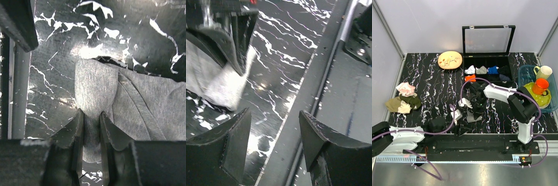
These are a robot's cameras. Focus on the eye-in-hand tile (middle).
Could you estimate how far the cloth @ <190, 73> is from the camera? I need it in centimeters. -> 18.9
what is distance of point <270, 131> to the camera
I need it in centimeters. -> 20.6
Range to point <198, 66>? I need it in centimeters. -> 19.6
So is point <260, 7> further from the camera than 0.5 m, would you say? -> nope
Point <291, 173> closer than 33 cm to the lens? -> yep
